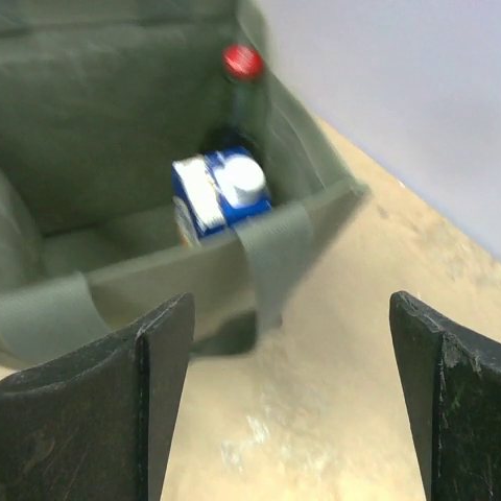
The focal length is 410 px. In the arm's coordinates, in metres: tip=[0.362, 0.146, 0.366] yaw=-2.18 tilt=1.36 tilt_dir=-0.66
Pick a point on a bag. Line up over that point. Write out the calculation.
Bag: at (82, 96)
Where the gripper would land: (223, 408)
Error right in the picture ~ -0.143 m
Error up in the picture ~ 0.211 m
Picture right, in the arm's axes = (cos(yaw), sin(yaw)) = (cos(-2.18), sin(-2.18)) = (-0.572, -0.820)
Picture up, in the arm's axes = (-sin(yaw), cos(yaw)) = (0.820, -0.572)
Move = error right * picture right + error up * picture up = -0.143 * (-0.572, -0.820) + 0.211 * (0.820, -0.572) = (0.255, -0.003) m
New position = tip + move = (0.362, 0.146) + (0.255, -0.003) = (0.617, 0.143) m
Distance to move = sqrt(0.255**2 + (-0.003)**2) = 0.255 m
Lined up before moving (within 0.02 m)? 0.255 >= 0.02, so no
